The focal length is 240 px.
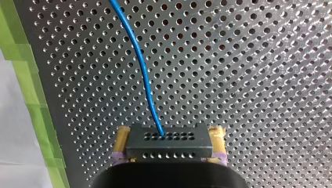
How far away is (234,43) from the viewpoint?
34.0 cm

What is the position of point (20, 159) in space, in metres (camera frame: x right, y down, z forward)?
(-0.309, 0.123, 0.497)

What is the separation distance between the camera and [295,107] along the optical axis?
0.383m

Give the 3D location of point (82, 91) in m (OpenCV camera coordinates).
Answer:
(-0.142, -0.016, 0.398)

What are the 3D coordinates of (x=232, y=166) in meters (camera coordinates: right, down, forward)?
(0.127, 0.126, 0.454)

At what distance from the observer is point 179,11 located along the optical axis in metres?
0.325

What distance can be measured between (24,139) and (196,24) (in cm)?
39.5

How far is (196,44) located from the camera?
1.133 ft

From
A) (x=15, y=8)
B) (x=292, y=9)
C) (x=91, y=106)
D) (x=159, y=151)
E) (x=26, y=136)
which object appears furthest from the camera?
(x=26, y=136)

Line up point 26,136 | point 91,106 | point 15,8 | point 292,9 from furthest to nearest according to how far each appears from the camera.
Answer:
point 26,136 > point 91,106 > point 15,8 > point 292,9

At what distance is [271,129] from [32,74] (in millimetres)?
412

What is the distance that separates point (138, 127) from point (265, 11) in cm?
27.6

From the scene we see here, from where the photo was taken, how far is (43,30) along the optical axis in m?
0.354

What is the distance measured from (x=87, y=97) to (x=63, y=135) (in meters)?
0.103

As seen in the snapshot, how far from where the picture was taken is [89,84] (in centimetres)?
39.1

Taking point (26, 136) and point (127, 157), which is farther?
point (26, 136)

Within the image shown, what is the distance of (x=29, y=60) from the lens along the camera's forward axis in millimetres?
379

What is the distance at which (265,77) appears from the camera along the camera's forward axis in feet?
1.189

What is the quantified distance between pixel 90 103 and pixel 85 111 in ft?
0.066

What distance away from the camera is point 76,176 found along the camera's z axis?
1.642 ft

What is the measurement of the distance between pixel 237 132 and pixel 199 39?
0.180 m

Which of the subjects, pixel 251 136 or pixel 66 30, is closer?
pixel 66 30

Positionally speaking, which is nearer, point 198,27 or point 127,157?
point 127,157
